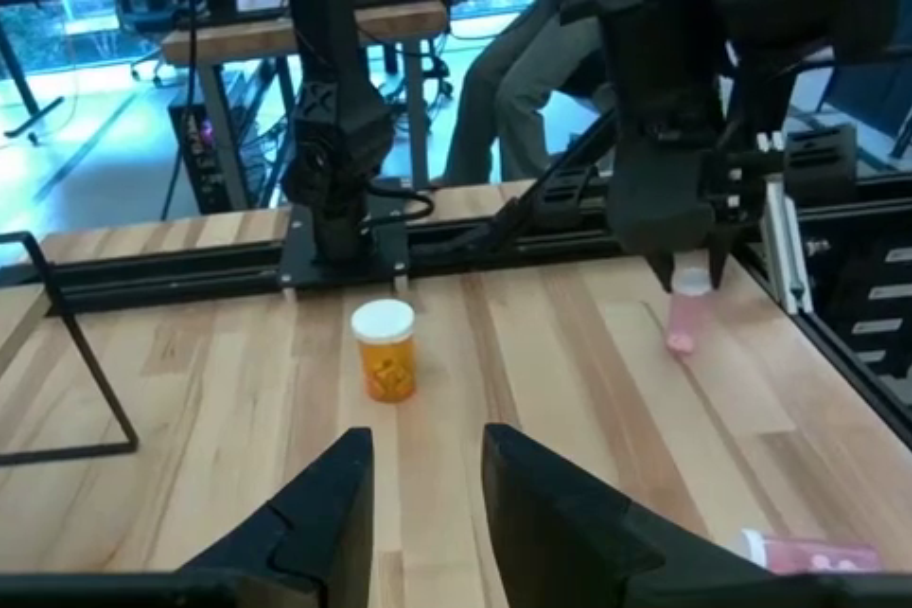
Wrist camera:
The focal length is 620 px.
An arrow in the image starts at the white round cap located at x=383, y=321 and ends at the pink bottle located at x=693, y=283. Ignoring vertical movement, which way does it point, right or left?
right
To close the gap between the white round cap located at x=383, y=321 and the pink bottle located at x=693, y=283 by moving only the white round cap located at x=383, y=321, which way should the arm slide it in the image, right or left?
right
